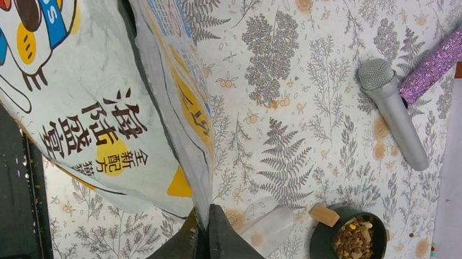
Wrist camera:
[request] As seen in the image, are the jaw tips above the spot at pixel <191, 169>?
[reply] No.
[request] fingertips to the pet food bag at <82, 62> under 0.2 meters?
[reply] Yes.
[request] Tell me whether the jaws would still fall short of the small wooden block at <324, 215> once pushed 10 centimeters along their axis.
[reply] Yes.
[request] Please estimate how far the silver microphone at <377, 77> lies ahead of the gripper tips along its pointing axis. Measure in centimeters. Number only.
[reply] 31.6
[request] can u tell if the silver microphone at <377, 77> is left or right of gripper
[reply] right
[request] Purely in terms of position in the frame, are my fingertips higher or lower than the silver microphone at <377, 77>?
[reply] Lower.
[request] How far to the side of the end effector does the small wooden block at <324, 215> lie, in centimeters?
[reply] 17.6 right
